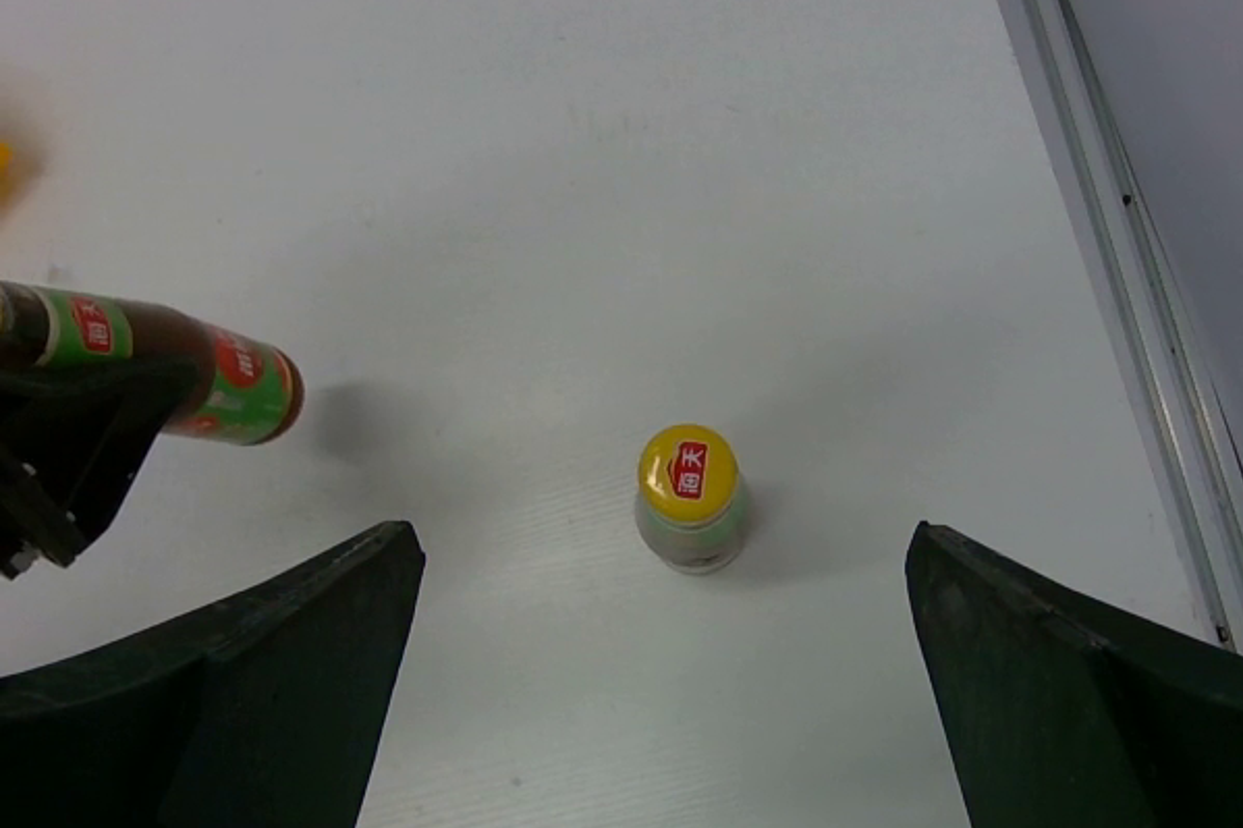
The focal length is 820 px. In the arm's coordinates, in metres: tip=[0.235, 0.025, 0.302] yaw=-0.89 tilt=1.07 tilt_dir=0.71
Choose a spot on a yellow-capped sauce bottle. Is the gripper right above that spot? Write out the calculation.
Yellow-capped sauce bottle: at (689, 482)
Spot straight below the gripper: (694, 575)
Gap right in the image ≈ 0.004 m
Gap up in the image ≈ 0.025 m
Image right, in the arm's axes = (cos(yaw), sin(yaw)) = (cos(-0.89), sin(-0.89)) = (0.629, -0.777)
Image up, in the arm's axes = (-sin(yaw), cos(yaw)) = (0.777, 0.629)
Move = gap right × image right + gap up × image up = 0.004 × (0.629, -0.777) + 0.025 × (0.777, 0.629) = (0.022, 0.013) m
Target = tip + move = (0.235, 0.025) + (0.022, 0.013) = (0.257, 0.038) m
Distance to move = √(0.022² + 0.013²) = 0.026 m
Lined up (within 0.02 m)? 0.026 ≥ 0.02, so no
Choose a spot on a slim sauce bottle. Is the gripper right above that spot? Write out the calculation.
Slim sauce bottle: at (245, 399)
Spot straight below the gripper: (694, 575)
Gap right in the image ≈ -0.194 m
Gap up in the image ≈ 0.075 m
Image right, in the arm's axes = (cos(yaw), sin(yaw)) = (cos(-0.89), sin(-0.89)) = (0.629, -0.777)
Image up, in the arm's axes = (-sin(yaw), cos(yaw)) = (0.777, 0.629)
Move = gap right × image right + gap up × image up = -0.194 × (0.629, -0.777) + 0.075 × (0.777, 0.629) = (-0.064, 0.198) m
Target = tip + move = (0.235, 0.025) + (-0.064, 0.198) = (0.171, 0.223) m
Distance to move = √((-0.064)² + 0.198²) = 0.208 m
Lined up (within 0.02 m)? 0.208 ≥ 0.02, so no
